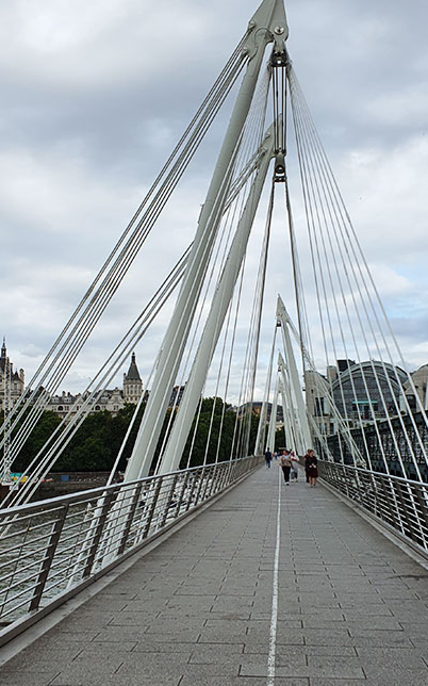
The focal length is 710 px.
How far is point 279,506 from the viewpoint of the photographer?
17.2 metres

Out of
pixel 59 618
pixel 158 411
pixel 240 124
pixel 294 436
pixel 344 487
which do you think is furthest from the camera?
pixel 294 436

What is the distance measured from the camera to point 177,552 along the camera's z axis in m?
9.35

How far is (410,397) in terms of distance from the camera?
60.0 m

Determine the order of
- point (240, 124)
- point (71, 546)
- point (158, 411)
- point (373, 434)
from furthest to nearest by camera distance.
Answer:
point (373, 434) → point (240, 124) → point (158, 411) → point (71, 546)

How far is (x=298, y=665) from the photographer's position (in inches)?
179

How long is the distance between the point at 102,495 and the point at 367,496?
917cm

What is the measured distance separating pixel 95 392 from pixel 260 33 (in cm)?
919

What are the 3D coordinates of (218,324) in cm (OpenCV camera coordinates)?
(11, -44, 1664)

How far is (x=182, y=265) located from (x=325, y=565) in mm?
7617

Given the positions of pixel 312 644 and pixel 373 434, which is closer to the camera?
pixel 312 644

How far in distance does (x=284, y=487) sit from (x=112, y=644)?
21.4m

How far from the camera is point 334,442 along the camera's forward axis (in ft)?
200

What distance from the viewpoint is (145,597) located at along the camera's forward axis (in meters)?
6.57

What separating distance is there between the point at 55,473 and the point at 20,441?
63.3m

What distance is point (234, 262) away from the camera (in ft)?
58.7

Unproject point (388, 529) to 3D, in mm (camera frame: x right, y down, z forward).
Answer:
(2879, 3089, 11768)

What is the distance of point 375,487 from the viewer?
13882mm

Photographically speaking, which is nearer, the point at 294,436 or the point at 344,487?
the point at 344,487

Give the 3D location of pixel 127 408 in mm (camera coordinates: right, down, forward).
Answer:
(-9399, 7099, 77785)

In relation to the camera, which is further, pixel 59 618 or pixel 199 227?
pixel 199 227

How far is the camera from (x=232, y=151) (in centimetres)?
1436

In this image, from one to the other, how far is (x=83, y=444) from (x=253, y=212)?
55.8 m
